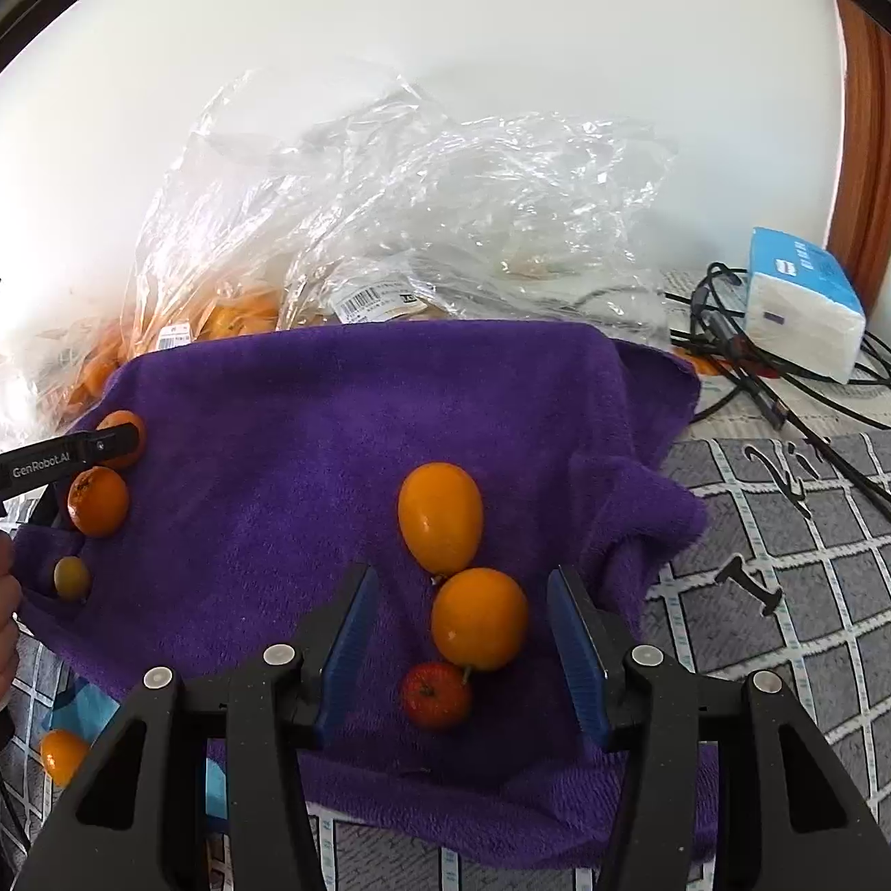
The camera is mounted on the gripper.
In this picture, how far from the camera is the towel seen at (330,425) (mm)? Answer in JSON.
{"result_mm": 213}

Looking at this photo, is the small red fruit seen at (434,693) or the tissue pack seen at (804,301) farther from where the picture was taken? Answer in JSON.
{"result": "tissue pack"}

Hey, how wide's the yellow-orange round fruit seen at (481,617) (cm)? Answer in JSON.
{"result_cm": 3.0}

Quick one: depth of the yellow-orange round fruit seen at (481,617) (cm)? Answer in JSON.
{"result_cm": 11.8}

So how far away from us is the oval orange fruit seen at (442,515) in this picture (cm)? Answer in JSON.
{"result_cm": 14.2}

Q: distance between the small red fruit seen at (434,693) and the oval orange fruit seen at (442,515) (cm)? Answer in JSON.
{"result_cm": 5.9}

